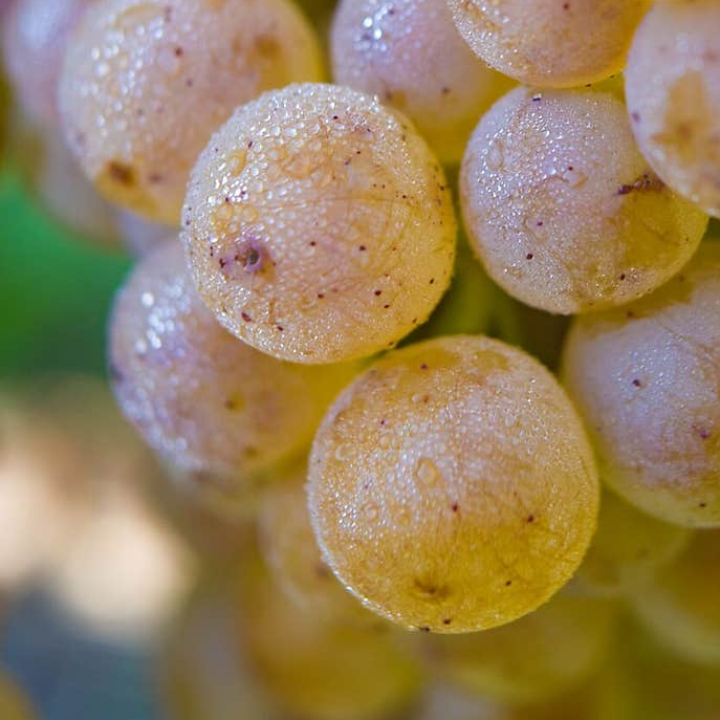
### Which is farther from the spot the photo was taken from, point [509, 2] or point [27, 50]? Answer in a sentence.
Of point [509, 2] and point [27, 50], the one farther from the camera is point [27, 50].

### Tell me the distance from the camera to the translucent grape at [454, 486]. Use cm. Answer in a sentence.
In camera coordinates, the translucent grape at [454, 486] has a depth of 10.1 cm.

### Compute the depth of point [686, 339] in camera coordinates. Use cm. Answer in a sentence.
Looking through the camera, point [686, 339] is about 10.6 cm away.

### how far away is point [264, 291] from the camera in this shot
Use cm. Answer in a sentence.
From the lens, point [264, 291] is about 9.9 cm away.

